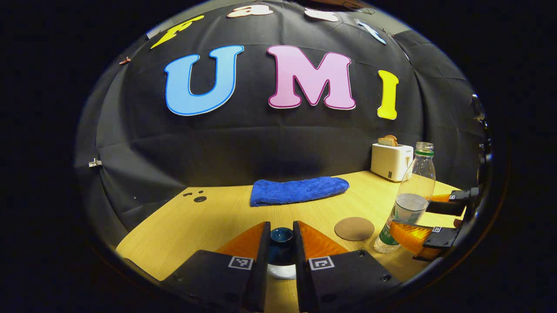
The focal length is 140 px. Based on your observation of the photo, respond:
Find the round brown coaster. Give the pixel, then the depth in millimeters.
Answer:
(354, 228), 241 millimeters

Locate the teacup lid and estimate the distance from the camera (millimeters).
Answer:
(281, 238), 111 millimeters

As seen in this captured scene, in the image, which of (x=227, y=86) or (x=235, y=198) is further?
(x=235, y=198)

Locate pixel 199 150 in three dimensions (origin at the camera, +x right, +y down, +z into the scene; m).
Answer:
(-0.301, -0.045, 0.467)

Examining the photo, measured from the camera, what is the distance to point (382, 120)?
484 mm

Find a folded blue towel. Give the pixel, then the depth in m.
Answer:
[298, 190], 0.476 m

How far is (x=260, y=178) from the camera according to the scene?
0.548 m

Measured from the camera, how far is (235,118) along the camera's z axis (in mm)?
438

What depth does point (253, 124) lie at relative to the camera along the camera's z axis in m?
0.455

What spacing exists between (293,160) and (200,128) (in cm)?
37.1

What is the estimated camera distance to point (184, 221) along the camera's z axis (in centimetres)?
30.4

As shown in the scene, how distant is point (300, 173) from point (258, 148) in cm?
20.1

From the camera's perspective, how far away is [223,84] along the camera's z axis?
384 millimetres

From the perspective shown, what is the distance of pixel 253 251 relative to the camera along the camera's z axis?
0.080 m

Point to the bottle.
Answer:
[409, 204]

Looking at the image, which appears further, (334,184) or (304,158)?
(304,158)

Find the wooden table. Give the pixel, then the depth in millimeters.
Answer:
(209, 217), 346 millimeters

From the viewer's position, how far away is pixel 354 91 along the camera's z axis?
43.0cm

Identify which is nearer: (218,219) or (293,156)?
(218,219)

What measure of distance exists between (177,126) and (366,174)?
0.843 metres

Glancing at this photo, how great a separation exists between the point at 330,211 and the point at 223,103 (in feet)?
1.662

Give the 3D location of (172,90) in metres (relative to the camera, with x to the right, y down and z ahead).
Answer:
(-0.388, -0.292, 0.338)
